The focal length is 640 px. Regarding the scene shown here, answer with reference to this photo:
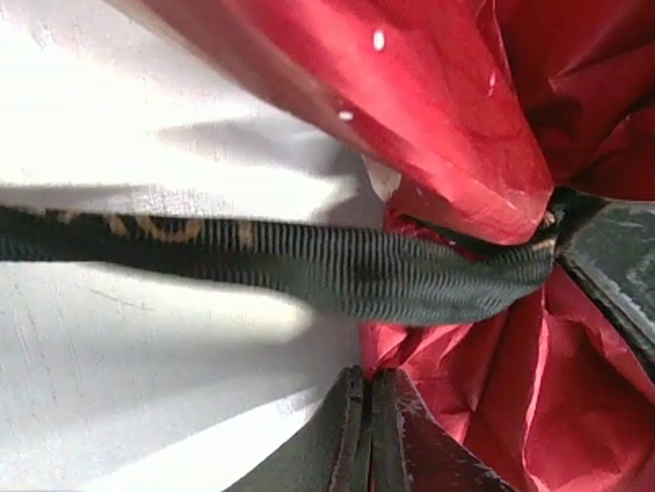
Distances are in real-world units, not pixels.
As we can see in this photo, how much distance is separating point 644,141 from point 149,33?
0.091 meters

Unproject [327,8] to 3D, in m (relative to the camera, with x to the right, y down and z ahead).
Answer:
(0.000, -0.029, 0.081)

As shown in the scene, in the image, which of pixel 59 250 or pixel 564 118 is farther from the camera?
pixel 564 118

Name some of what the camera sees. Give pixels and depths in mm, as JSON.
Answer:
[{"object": "black ribbon", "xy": [182, 242], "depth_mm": 107}]

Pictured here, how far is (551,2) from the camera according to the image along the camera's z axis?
11.7cm

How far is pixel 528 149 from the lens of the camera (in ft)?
0.363

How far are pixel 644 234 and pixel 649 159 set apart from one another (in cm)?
1.6

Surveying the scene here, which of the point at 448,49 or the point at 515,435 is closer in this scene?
the point at 448,49

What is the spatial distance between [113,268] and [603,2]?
9.8cm

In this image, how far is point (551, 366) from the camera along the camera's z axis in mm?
144

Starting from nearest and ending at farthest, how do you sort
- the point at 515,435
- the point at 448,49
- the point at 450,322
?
1. the point at 448,49
2. the point at 450,322
3. the point at 515,435

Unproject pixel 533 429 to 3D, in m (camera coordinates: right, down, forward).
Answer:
(0.049, 0.043, 0.146)

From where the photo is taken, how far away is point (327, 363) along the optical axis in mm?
153

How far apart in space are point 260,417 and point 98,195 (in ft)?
0.204

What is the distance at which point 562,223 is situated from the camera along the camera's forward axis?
4.68 inches

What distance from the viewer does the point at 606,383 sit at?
0.152 metres

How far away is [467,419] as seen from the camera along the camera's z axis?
0.492 ft

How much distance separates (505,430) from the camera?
5.68 inches
